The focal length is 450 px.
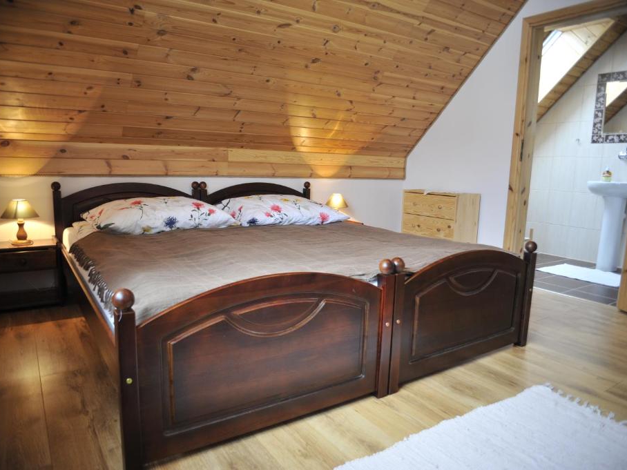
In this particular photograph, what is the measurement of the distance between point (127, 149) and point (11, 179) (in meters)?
0.78

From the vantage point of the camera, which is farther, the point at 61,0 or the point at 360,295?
the point at 61,0

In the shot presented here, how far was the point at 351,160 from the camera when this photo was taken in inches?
181

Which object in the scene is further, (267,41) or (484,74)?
(484,74)

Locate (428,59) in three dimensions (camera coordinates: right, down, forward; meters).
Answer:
(0.96, -1.48, 3.79)

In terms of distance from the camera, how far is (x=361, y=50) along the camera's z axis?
3.38 metres

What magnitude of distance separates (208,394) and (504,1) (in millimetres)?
3673

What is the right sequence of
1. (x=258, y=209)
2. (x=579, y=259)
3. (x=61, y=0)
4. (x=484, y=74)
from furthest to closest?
(x=579, y=259)
(x=484, y=74)
(x=258, y=209)
(x=61, y=0)

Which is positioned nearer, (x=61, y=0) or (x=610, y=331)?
(x=61, y=0)

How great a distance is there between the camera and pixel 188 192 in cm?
369

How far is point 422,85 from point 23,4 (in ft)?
10.1

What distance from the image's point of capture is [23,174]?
10.1 feet

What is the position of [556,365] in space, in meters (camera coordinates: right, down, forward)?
(1.27, 0.68, 2.37)

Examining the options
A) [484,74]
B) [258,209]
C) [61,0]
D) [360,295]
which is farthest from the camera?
[484,74]

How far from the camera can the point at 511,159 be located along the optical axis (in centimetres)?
391

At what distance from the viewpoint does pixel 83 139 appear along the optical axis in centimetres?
320

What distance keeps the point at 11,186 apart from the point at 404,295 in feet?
9.03

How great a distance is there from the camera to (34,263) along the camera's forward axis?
2916 millimetres

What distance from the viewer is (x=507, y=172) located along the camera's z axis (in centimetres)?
396

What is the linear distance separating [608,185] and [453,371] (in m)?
3.15

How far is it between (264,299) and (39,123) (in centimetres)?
230

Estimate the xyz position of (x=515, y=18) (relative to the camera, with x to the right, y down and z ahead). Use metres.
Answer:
(1.69, -1.81, 3.79)

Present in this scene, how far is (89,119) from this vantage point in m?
3.07
